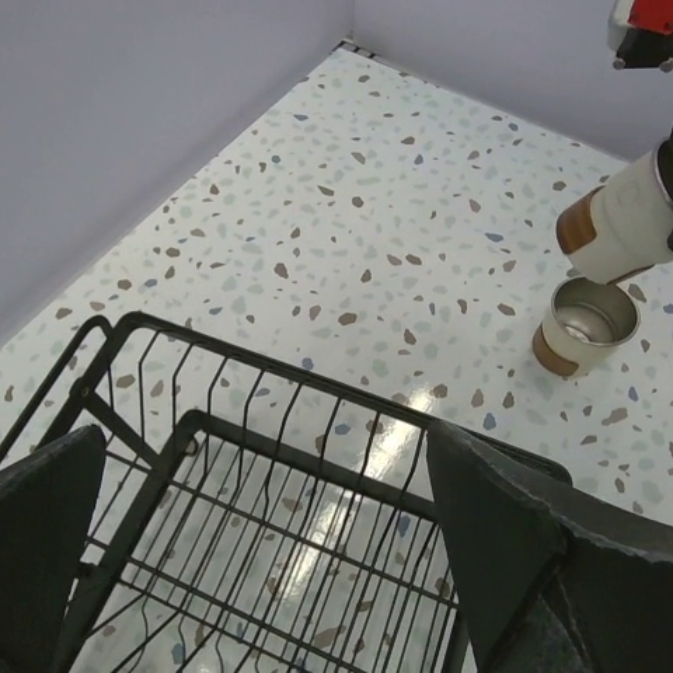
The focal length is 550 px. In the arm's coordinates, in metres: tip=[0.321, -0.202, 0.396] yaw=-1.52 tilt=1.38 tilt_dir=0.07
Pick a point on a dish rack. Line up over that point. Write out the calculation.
Dish rack: pixel (264, 539)
Where the gripper would land: (323, 592)
Offset right in the image: about -0.054 m
Offset up in the image: about 0.046 m
Image right, in the arm's axes = (cos(yaw), sin(yaw)) = (cos(-1.52), sin(-1.52)) = (0.051, -0.999)
Image up, in the arm's axes = (-sin(yaw), cos(yaw)) = (0.999, 0.051)
Move = offset right * image right + offset up * image up = -0.054 * (0.051, -0.999) + 0.046 * (0.999, 0.051) = (0.043, 0.056) m
Goal = tip + move = (0.321, -0.202) + (0.043, 0.056) = (0.364, -0.146) m
Distance to move = sqrt(0.043^2 + 0.056^2) = 0.071 m
Lined up before moving (within 0.02 m)? 0.071 >= 0.02, so no
